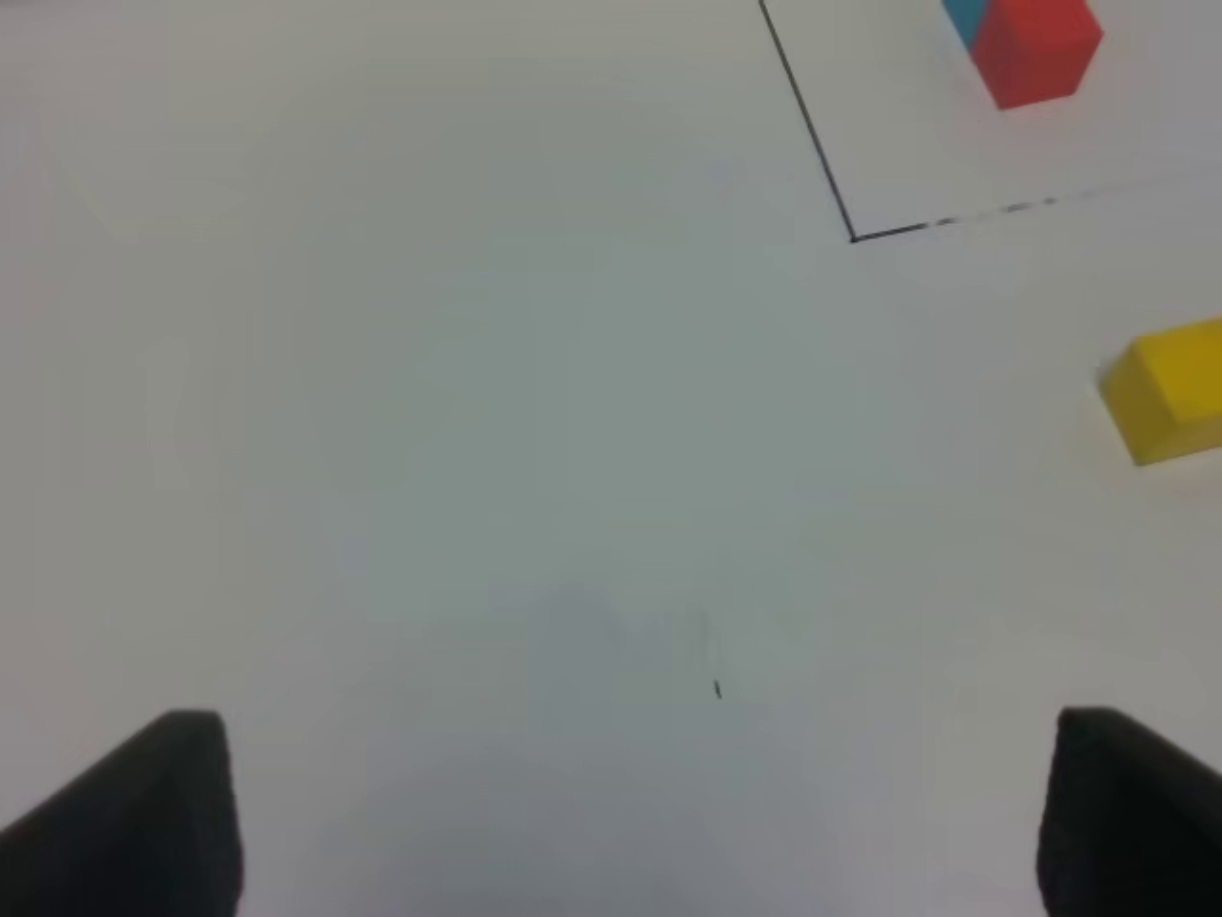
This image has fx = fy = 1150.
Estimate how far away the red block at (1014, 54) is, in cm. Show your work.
Real size: about 5.6 cm
Opposite edges: (972, 54), (1093, 54)
Apparent size = 1093 - 972 = 121 px
Depth = focal length * real size / apparent size = 1150 * 5.6 / 121 = 53.2 cm
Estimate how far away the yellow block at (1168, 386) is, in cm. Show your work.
Real size: about 5.0 cm
Opposite edges: (1156, 335), (1184, 454)
Apparent size = sqrt((1184 - 1156)^2 + (454 - 335)^2) = 122 px
Depth = focal length * real size / apparent size = 1150 * 5.0 / 122 = 47.1 cm
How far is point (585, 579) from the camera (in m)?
0.457
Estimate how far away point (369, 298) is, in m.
0.517
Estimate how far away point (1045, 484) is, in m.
0.472
